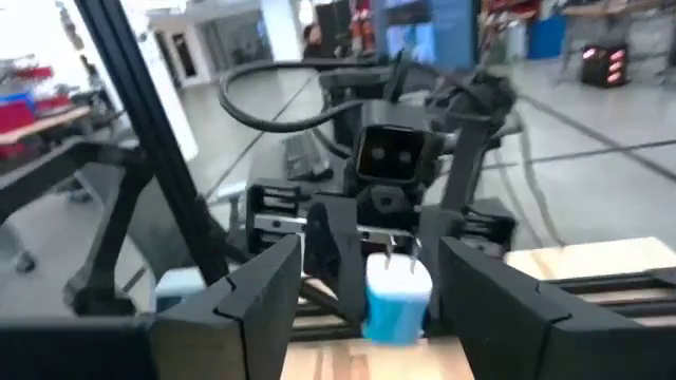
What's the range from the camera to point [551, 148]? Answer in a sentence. In camera coordinates, point [551, 148] has a depth of 2930 mm.
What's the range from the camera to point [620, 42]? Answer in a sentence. In camera coordinates, point [620, 42] has a depth of 3902 mm.
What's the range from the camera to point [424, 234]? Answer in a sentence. In camera coordinates, point [424, 234] has a depth of 224 mm.
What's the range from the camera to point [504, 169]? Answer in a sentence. In camera coordinates, point [504, 169] has a depth of 2767 mm.
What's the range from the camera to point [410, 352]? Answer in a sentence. In camera coordinates, point [410, 352] has a depth of 540 mm.
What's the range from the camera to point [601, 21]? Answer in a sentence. In camera coordinates, point [601, 21] has a depth of 4358 mm.
